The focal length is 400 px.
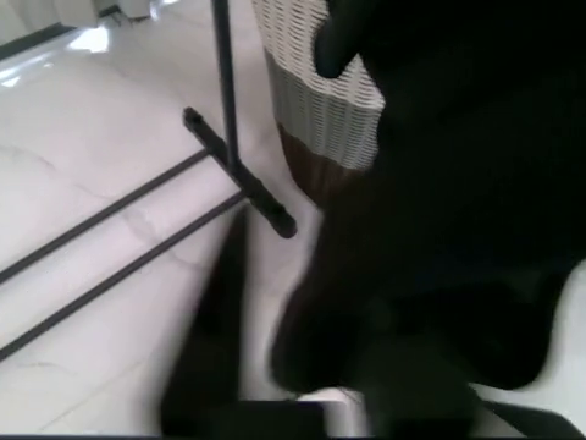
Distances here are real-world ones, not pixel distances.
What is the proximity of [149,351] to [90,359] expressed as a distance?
0.343 feet

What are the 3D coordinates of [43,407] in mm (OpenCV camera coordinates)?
(-424, 320, 631)

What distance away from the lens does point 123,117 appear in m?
0.935

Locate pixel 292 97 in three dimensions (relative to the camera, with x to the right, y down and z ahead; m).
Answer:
(-0.002, -0.197, 0.640)

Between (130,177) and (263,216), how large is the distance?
0.318m

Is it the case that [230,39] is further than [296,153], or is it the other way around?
[296,153]

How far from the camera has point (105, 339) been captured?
2.275 feet

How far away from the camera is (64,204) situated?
814 millimetres

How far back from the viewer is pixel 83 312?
2.336 feet

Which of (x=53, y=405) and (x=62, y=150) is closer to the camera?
(x=53, y=405)

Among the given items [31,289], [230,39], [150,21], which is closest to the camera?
[230,39]

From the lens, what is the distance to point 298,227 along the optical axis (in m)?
0.832

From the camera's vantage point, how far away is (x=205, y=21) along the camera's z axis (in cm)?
111.4

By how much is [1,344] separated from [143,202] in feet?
1.223

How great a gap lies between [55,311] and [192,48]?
755mm

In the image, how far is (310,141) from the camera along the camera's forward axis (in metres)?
0.692

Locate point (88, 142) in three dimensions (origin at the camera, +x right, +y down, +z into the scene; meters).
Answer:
(-0.483, -0.184, 0.894)

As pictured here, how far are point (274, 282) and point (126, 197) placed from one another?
0.369 meters

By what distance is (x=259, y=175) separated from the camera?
87.9 centimetres

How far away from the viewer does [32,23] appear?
99.7cm

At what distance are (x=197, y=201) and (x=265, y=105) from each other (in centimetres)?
30.4

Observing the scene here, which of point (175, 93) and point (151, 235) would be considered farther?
point (175, 93)

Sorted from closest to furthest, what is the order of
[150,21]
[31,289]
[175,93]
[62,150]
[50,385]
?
[50,385] < [31,289] < [62,150] < [175,93] < [150,21]
